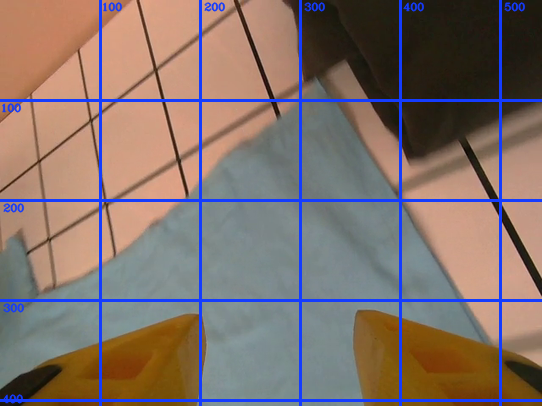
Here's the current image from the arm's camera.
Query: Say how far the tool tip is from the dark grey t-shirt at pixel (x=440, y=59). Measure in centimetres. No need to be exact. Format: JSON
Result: {"answer_cm": 17}
